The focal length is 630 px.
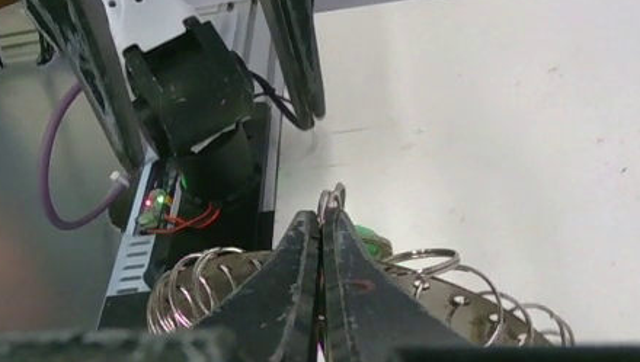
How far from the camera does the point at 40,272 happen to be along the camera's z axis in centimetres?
50.7

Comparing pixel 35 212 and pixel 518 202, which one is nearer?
pixel 518 202

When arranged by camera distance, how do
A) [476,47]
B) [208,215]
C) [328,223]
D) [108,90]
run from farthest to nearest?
1. [476,47]
2. [208,215]
3. [108,90]
4. [328,223]

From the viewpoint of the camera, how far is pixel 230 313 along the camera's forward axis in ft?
0.288

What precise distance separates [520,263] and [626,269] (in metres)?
0.067

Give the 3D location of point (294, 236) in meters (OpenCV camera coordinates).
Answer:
(-0.005, 0.011, 0.124)

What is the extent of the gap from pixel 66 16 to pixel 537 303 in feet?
1.146

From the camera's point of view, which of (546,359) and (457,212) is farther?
(457,212)

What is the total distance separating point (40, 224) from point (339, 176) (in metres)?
0.262

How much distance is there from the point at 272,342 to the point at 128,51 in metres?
0.392

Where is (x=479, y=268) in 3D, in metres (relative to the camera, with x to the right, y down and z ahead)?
(0.110, 0.060, 0.435)

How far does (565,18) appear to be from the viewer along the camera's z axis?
0.613m

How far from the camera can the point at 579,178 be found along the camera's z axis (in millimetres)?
471

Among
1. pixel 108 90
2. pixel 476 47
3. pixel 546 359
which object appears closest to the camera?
pixel 546 359

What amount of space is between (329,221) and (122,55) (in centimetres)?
33.8

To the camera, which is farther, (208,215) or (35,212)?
(35,212)

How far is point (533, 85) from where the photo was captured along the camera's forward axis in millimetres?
552

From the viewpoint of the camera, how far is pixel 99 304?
473mm

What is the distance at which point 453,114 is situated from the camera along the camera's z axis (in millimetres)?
546

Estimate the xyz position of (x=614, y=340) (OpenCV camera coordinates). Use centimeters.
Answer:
(17.9, 9.7, 38.2)

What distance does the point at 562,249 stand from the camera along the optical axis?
432 mm

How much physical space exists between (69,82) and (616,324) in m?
0.587

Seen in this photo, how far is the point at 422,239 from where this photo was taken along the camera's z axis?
0.460 metres
